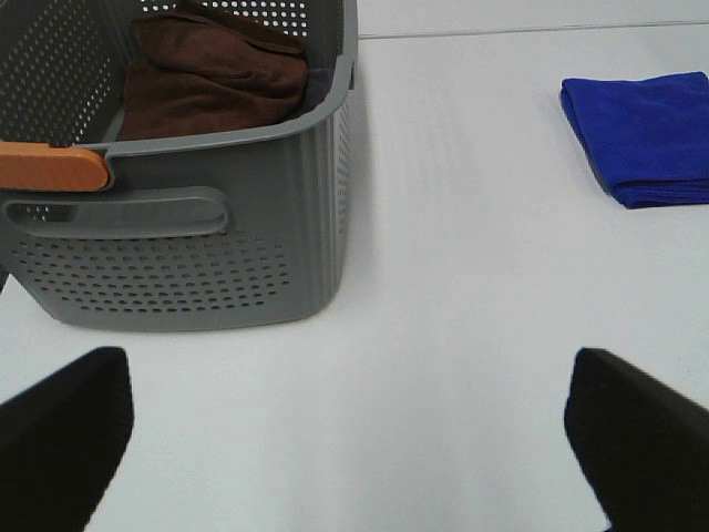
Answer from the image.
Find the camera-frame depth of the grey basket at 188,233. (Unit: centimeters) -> Approximately 30.2 cm
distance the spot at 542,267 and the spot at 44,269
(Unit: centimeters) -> Approximately 34.8 cm
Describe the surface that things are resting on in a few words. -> A smooth white tabletop
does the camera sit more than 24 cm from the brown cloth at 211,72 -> Yep
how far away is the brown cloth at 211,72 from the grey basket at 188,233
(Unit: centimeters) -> Approximately 26.5 cm
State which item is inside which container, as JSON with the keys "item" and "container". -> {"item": "brown cloth", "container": "grey plastic basket"}
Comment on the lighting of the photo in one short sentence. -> The scene is brightly and fairly evenly lit.
